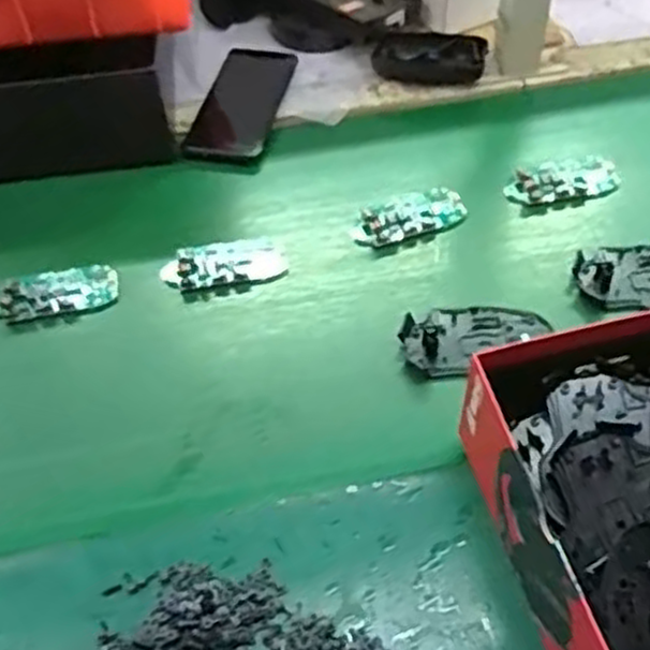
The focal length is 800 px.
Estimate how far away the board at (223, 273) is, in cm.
66.4
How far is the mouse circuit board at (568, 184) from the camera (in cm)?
71.2
